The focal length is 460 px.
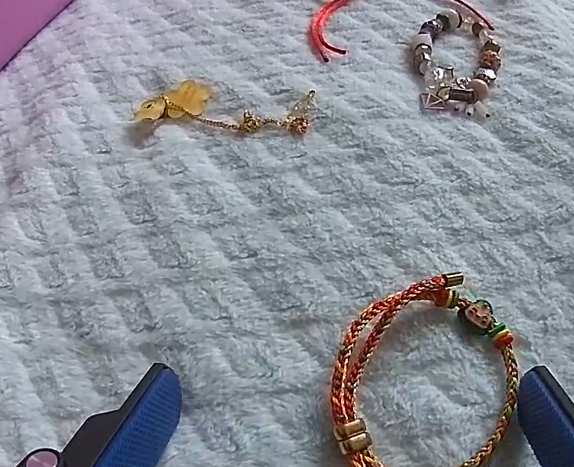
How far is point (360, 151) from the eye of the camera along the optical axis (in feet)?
0.529

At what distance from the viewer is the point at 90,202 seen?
15.5 cm

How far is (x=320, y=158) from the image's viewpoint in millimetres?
160

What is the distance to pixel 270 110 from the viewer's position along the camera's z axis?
0.580 feet

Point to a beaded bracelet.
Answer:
[454,63]

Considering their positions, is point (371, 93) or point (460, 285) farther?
point (371, 93)

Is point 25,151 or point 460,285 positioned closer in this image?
point 460,285

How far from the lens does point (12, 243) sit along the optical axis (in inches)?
5.74

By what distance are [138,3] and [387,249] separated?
0.218 meters

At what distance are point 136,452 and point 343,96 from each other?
0.485 feet

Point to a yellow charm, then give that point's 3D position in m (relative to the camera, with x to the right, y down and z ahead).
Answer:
[188,99], at (-0.042, -0.056, 0.183)

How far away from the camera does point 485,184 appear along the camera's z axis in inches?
5.94

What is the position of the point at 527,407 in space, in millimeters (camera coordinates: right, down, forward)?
(59, 44, 97)

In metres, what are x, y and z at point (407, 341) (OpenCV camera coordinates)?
(0.033, 0.030, 0.120)

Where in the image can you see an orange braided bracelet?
(425,403)

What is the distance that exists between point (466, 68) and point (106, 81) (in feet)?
0.555

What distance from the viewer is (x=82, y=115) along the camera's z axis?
0.600 ft

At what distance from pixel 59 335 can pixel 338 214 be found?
0.097 m

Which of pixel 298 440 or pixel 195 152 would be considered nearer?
pixel 298 440

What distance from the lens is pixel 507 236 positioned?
13.9 centimetres

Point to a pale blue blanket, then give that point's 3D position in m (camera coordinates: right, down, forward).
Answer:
[51, 313], at (-0.075, 0.024, 0.130)
